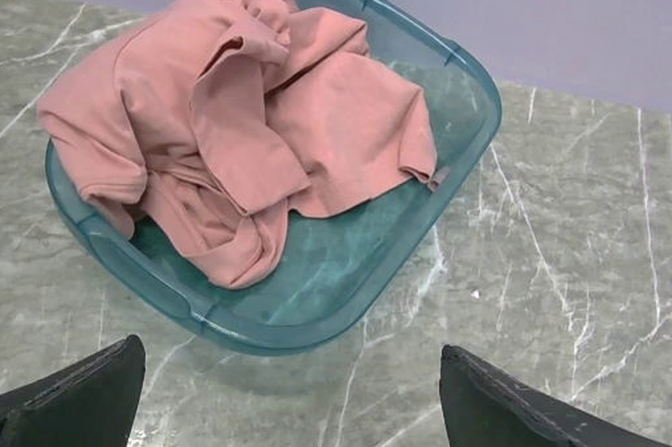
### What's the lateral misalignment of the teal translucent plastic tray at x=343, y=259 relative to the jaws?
Right 1.2 inches.

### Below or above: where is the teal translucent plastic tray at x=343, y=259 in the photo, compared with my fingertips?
Above.

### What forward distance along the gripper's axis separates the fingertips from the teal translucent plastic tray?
9.1 inches.

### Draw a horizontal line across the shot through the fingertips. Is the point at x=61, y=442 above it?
No.

